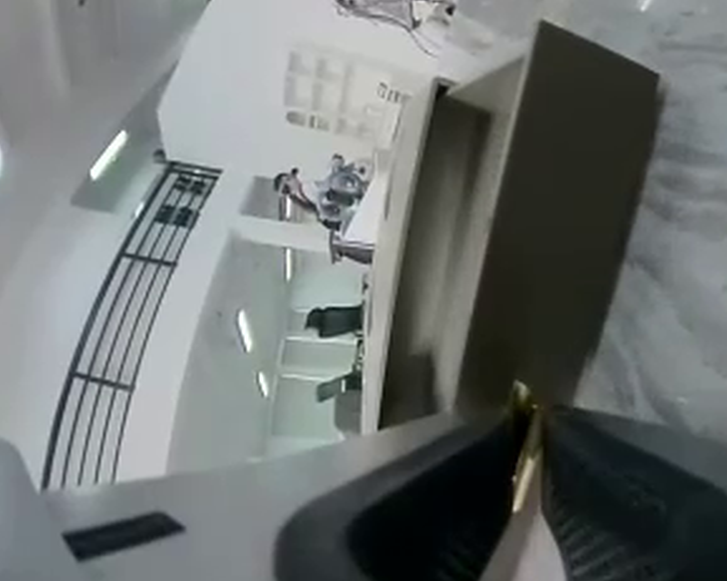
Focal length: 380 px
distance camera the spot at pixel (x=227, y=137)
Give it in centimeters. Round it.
The spot at pixel (x=227, y=137) sits about 487 cm away.
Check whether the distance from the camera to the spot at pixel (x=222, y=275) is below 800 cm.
Yes.
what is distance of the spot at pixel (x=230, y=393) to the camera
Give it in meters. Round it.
Close to 6.01 m.
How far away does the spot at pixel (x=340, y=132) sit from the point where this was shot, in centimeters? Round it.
Roughly 453 cm from the viewpoint.
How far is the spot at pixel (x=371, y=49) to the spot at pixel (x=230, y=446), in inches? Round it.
It's about 228 in.
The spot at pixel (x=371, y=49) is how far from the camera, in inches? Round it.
The camera is 143 in from the spot at pixel (x=371, y=49).
